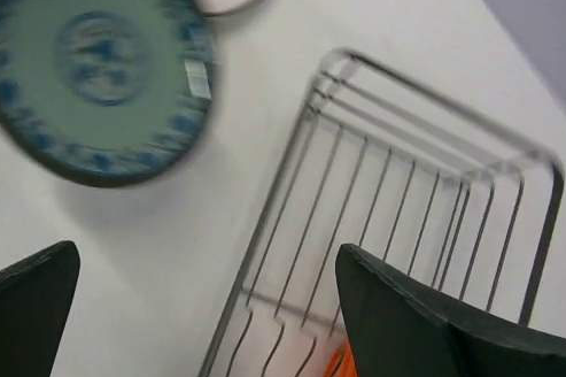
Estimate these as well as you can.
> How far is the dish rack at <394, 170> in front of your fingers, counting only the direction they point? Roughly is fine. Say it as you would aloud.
Twenty-six centimetres
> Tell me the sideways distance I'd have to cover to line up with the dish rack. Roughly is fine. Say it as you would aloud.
Nineteen centimetres to the right
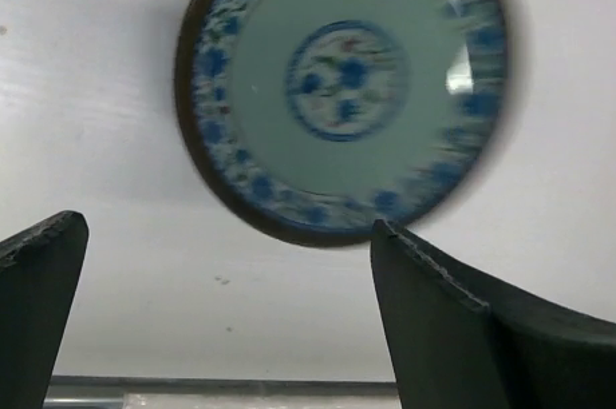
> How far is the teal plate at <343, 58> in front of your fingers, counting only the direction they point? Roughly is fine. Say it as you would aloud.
Eleven centimetres
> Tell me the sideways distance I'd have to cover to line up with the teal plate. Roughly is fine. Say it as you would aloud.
Five centimetres to the right
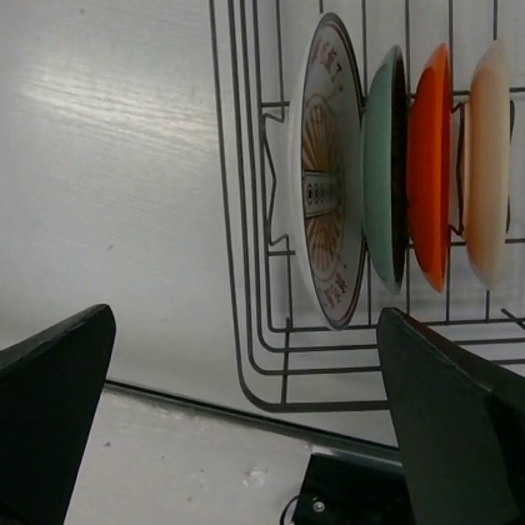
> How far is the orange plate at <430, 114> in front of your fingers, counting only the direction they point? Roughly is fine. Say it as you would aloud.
Thirteen centimetres
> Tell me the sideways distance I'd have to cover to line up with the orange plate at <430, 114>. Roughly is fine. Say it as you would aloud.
Nine centimetres to the right
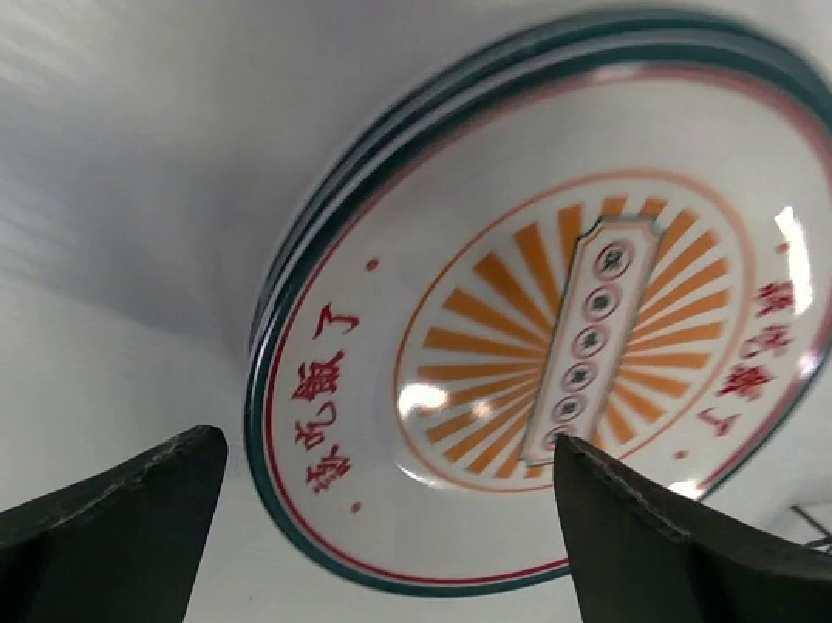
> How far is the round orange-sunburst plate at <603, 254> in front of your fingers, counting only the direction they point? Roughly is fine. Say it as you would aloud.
Four centimetres
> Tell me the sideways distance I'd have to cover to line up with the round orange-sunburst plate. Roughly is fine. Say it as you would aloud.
Six centimetres to the right
